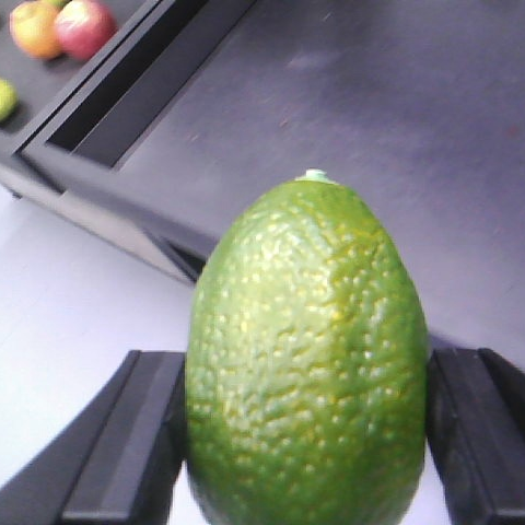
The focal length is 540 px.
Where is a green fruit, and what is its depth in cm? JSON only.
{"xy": [305, 361], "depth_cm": 10.5}
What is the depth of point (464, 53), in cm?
68.9
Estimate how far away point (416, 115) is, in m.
0.656
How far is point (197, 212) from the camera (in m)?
0.603
